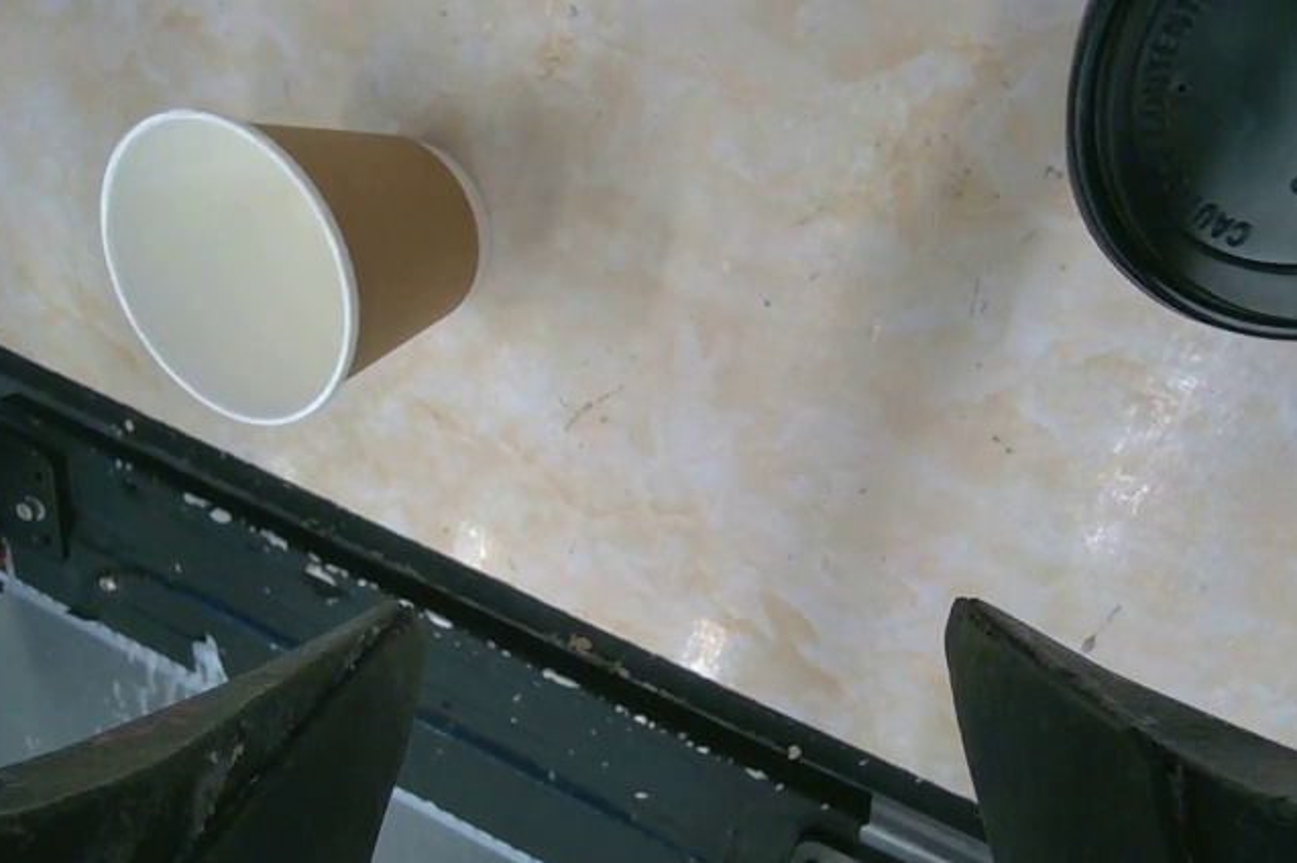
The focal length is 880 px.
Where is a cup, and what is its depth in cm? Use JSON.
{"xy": [290, 235], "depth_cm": 23.3}
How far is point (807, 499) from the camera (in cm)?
31.5
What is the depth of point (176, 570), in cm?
45.0
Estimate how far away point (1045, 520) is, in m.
0.288
